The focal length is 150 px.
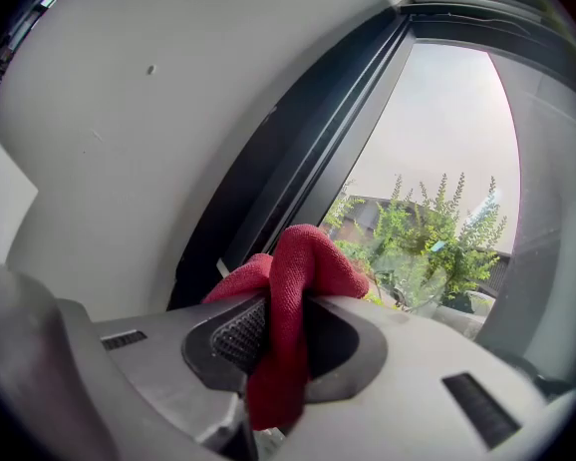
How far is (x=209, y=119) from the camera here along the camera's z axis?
99 millimetres

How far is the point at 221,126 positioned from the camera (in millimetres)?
108

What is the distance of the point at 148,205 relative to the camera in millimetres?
99

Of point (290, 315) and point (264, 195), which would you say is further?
point (264, 195)

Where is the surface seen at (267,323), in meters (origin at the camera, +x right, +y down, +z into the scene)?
(-0.013, 0.062, 0.092)

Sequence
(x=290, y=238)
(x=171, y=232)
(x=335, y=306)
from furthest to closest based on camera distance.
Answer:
(x=171, y=232) → (x=290, y=238) → (x=335, y=306)

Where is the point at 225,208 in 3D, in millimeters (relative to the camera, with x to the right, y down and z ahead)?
(-62, -22, 141)

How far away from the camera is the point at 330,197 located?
0.188 m

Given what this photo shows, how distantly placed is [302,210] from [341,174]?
0.076 meters

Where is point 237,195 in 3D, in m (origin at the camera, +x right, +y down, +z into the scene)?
(-0.050, -0.035, 0.141)

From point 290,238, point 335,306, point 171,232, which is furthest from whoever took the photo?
point 171,232

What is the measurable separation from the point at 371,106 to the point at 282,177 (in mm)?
176

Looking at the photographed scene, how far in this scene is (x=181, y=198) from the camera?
11.6cm

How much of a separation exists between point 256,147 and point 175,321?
0.147m

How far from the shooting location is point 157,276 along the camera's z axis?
13.1 cm

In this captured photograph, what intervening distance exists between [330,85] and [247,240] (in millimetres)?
208

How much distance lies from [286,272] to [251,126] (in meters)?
0.134

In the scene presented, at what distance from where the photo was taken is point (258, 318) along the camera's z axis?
82 millimetres

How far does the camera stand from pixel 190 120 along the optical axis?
0.295 feet

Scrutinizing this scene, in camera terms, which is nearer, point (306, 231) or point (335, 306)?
point (335, 306)

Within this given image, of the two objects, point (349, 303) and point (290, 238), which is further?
point (290, 238)

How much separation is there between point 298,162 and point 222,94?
91 millimetres

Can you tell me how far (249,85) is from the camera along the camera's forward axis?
0.101 meters
